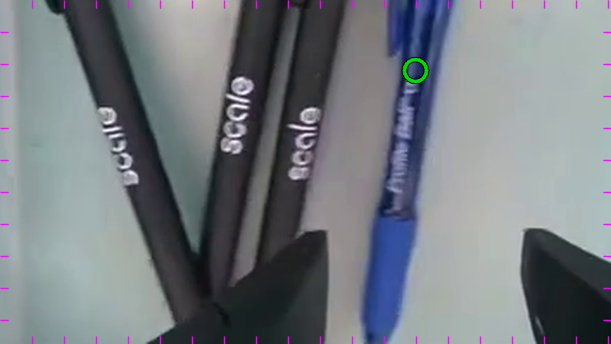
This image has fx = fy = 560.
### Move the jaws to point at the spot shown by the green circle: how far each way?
0.1 centimetres left; 3.0 centimetres up

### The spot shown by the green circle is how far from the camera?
13.2 centimetres

